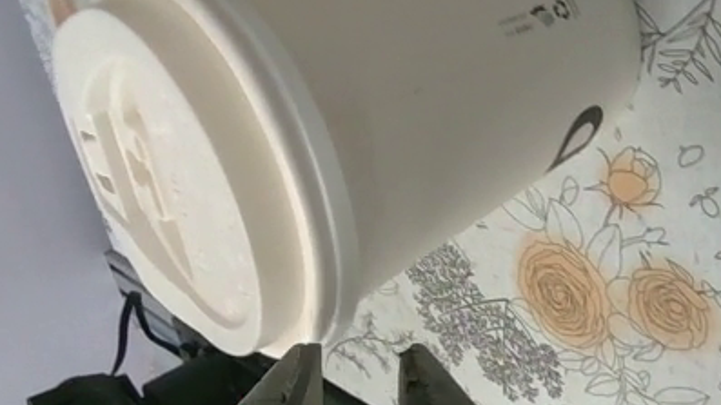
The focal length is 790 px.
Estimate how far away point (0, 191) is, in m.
0.76
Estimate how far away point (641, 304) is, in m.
0.23
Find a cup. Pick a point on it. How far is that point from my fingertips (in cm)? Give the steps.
Where the fingertips would meet: at (359, 353), depth ≈ 14.9 cm
Cup: at (325, 93), depth ≈ 14.0 cm
Ahead = object depth - fingertip depth = 14.0 - 14.9 = -0.9 cm
Right of the fingertips ≈ -0.6 cm
Down from the fingertips ≈ -4.7 cm
Straight-line distance = sqrt(ahead^2 + right^2 + down^2) = sqrt((-0.9)^2 + (-0.6)^2 + (-4.7)^2) = 4.8 cm
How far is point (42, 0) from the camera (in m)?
0.64
